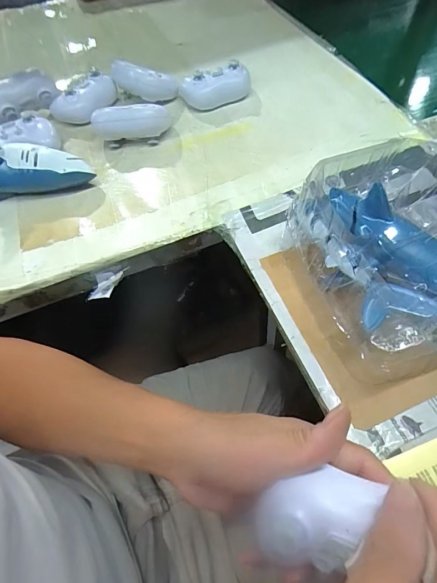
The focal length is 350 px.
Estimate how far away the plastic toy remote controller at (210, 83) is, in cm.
56.1
